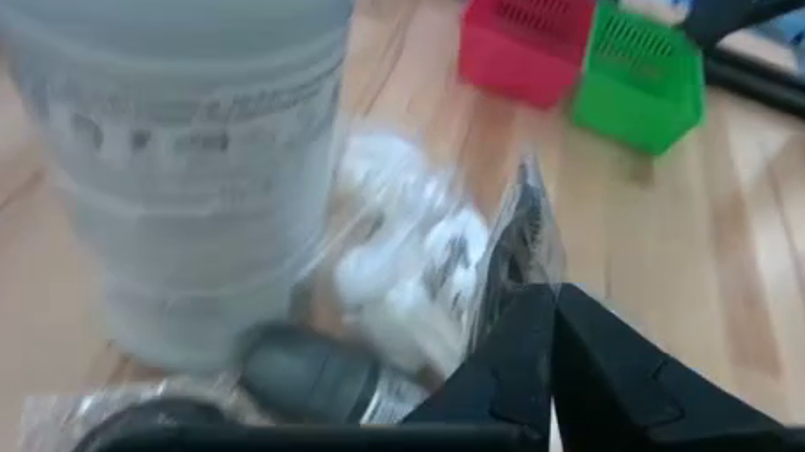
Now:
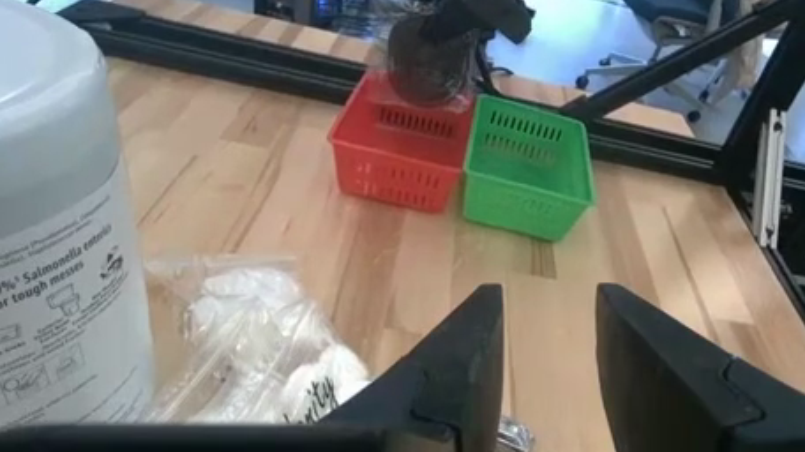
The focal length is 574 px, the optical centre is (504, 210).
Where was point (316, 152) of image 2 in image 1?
[437, 35]
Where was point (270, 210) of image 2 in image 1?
[395, 85]
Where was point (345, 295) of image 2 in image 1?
[461, 173]
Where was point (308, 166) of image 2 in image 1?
[428, 48]
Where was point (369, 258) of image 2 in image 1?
[484, 143]
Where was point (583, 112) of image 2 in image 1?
[695, 32]
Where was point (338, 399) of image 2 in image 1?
[469, 257]
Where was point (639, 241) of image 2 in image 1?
[736, 167]
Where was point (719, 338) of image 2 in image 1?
[802, 272]
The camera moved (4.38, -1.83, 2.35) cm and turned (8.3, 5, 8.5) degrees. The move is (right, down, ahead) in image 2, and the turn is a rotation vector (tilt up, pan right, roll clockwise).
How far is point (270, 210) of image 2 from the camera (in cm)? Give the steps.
In image 1: (395, 85)
Lens distortion: small
Corrected for the turn = (395, 85) rotated by (-8.3, -5, -8.5) degrees = (333, 189)
Shift in x = 333 - 270 = 63 px
Pixels from centre = 333 - 504 = -171 px
Depth = (focal length · move right - pixels from centre · move ahead) / shift = (574 · 4.38 - (-171) · 2.35) / 63 = (2514.12 - (-401.85)) / 63 = 2915.97 / 63 = 46.3 cm
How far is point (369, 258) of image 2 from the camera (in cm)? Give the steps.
In image 1: (484, 143)
Lens distortion: small
Corrected for the turn = (484, 143) rotated by (-8.3, -5, -8.5) degrees = (430, 233)
Shift in x = 430 - 369 = 61 px
Pixels from centre = 430 - 504 = -74 px
Depth = (focal length · move right - pixels from centre · move ahead) / shift = (574 · 4.38 - (-74) · 2.35) / 61 = (2514.12 - (-173.9)) / 61 = 2688.02 / 61 = 44.1 cm
